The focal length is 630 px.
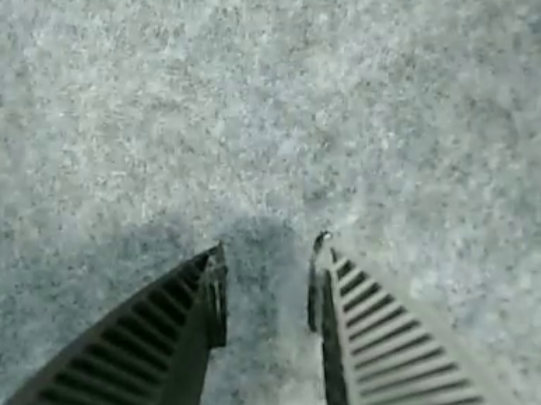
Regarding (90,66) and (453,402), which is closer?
(453,402)

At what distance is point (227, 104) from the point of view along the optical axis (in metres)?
0.135

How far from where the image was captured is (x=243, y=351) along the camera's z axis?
139 millimetres

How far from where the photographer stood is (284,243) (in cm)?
13.5

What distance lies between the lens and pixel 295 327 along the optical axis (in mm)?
136

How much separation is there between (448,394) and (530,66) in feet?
0.229

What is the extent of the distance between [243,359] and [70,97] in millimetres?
71

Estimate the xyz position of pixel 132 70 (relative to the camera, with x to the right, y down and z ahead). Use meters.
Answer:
(-0.031, -0.030, 0.139)

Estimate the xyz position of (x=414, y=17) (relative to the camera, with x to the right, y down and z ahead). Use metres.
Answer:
(0.029, -0.037, 0.126)

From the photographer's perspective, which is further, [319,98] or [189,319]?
[319,98]

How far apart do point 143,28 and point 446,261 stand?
82mm

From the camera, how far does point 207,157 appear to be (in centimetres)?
13.7

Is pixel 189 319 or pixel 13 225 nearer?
pixel 189 319

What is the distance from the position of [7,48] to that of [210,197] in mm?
60

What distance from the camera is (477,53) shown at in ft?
0.408

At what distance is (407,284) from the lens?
13.0 cm

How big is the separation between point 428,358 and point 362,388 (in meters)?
0.011

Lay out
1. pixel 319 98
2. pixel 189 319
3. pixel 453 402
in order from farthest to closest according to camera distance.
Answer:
pixel 319 98 → pixel 189 319 → pixel 453 402

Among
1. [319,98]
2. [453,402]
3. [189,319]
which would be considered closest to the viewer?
[453,402]

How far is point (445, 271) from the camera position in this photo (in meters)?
0.129

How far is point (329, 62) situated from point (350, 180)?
2.5 centimetres

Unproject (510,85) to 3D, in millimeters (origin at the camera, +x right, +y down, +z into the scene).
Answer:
(47, -23, 124)

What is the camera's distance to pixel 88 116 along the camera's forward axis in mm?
142
